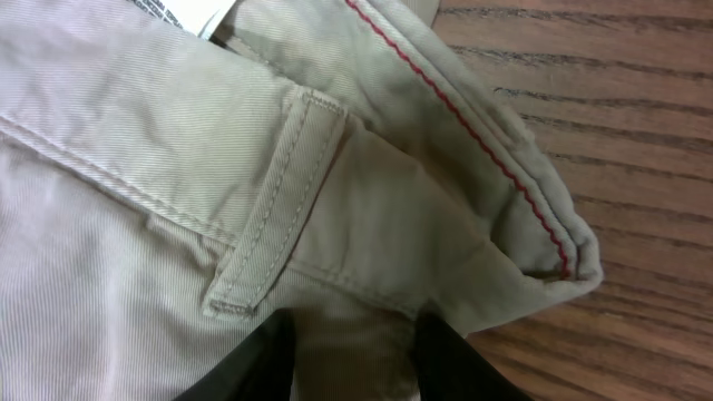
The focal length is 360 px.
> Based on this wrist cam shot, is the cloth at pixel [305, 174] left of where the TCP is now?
Yes
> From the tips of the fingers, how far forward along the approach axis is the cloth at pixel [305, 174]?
1.7 cm
